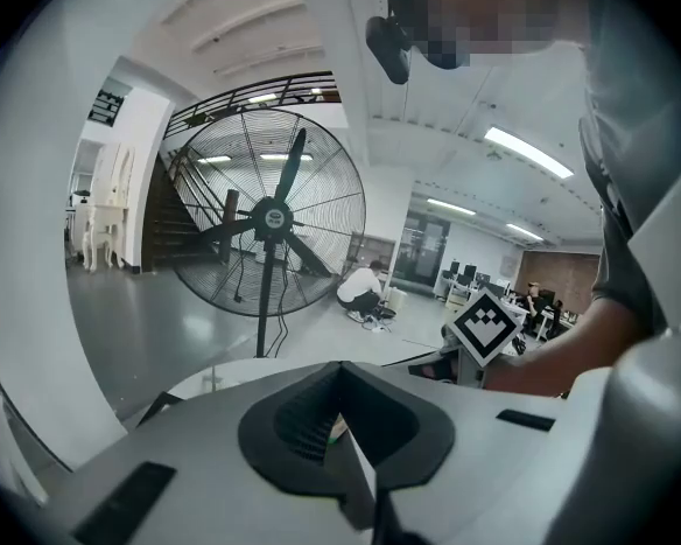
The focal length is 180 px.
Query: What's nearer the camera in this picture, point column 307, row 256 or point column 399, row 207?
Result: Point column 307, row 256 is closer to the camera.
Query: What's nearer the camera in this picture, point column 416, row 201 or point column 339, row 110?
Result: Point column 339, row 110 is closer to the camera.
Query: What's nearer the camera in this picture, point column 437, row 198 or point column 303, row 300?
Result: Point column 303, row 300 is closer to the camera.
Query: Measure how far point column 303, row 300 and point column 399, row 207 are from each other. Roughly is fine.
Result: Close to 3.2 m.
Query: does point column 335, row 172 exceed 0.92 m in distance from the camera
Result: No
